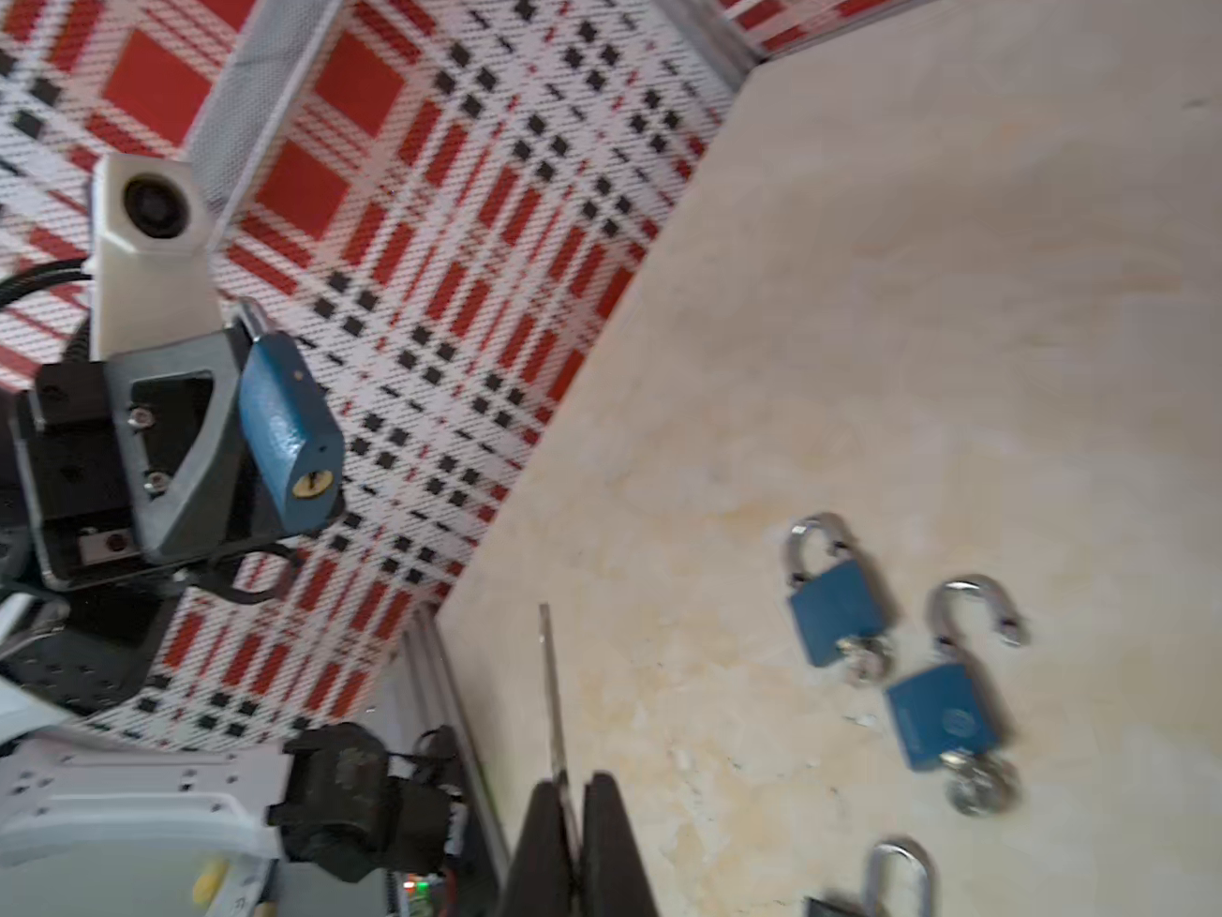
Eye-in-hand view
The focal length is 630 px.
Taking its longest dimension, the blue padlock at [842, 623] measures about 9.9 cm.
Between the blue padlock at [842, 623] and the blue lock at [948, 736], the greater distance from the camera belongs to the blue padlock.
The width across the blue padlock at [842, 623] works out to 4.2 cm.
